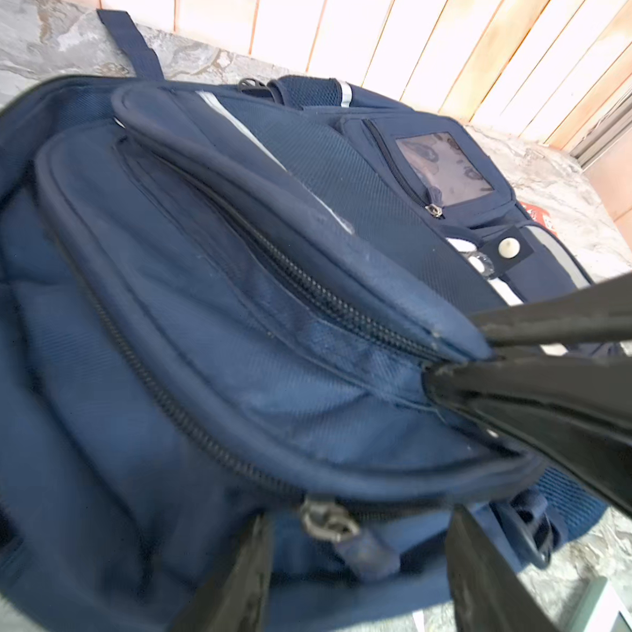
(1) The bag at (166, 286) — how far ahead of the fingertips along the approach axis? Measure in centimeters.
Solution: 3.5 cm
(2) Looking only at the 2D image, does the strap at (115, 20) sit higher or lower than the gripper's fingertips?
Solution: higher
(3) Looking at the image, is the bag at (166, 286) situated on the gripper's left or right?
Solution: left
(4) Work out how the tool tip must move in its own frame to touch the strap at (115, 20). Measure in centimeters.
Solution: left: 21.2 cm / up: 16.7 cm / forward: 34.2 cm
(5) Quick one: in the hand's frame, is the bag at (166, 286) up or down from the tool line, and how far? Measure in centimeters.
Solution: up: 4.9 cm
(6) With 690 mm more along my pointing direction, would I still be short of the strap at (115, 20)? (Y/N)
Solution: N
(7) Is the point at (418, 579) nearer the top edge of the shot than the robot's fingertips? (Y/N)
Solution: N
